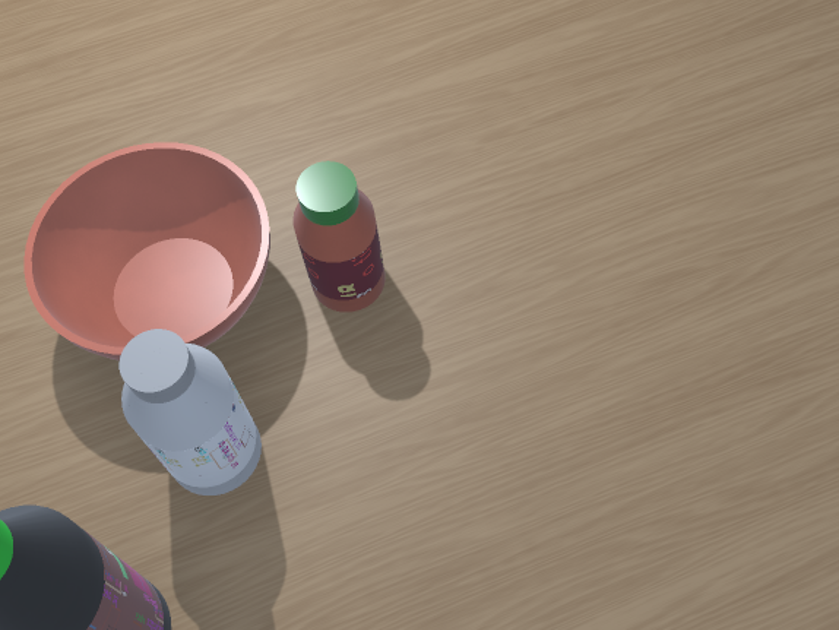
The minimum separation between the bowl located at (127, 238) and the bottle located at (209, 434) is 0.9cm.
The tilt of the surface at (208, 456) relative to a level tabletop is 90°.
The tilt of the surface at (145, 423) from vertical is 27°.
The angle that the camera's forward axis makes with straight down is 26°.
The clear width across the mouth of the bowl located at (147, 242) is 12.0cm.
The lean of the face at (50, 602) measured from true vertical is 25°.
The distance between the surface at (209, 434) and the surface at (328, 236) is 11.5cm.
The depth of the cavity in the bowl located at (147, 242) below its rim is 5.3cm.
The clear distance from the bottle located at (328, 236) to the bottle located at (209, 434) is 7.6cm.
